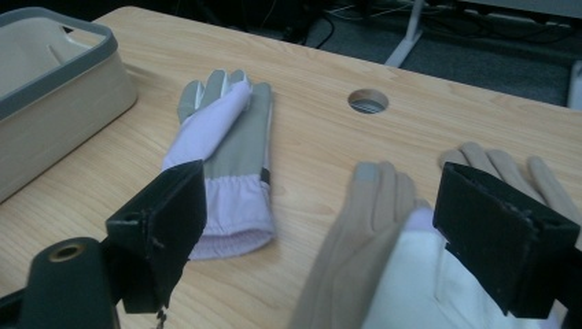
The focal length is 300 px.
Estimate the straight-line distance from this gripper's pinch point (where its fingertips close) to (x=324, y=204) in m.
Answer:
0.168

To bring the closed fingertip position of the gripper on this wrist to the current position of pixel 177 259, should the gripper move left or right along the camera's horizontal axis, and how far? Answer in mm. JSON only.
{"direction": "left", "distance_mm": 37}

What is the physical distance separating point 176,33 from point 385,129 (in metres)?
0.396

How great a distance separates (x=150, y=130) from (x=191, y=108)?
0.062 metres

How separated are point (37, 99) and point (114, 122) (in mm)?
88

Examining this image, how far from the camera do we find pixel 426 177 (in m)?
0.289

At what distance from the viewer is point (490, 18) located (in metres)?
1.701

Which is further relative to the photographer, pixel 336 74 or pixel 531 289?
pixel 336 74

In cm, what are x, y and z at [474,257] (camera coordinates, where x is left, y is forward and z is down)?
(-4.9, 7.8, 2.4)

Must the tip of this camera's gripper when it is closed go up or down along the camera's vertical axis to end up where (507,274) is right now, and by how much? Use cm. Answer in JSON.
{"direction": "down", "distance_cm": 1.7}

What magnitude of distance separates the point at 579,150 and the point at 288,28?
1.454 m

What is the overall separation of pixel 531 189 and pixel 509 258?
9.65 inches

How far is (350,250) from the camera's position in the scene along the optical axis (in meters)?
0.234

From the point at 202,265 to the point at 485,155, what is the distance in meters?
0.280

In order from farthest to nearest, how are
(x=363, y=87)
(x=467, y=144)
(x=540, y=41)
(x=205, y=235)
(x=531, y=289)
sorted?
(x=540, y=41) → (x=363, y=87) → (x=467, y=144) → (x=205, y=235) → (x=531, y=289)

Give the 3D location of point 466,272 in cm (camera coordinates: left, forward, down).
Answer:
(-11.3, 18.9, 6.9)

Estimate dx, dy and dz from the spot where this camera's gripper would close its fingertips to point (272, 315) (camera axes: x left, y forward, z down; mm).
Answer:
(22, 106, 103)

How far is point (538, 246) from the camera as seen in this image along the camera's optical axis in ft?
0.198

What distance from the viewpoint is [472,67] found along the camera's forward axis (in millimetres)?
1417

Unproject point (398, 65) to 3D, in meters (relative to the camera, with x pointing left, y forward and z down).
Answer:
(-0.524, 1.427, -0.482)

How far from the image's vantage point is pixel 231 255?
247mm

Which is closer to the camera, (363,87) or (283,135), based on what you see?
(283,135)

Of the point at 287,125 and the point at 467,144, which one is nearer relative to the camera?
the point at 467,144

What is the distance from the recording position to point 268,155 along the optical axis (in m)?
0.296

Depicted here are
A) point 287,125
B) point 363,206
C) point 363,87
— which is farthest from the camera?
point 363,87

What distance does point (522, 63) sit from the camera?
1.414 meters

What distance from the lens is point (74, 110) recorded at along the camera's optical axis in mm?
319
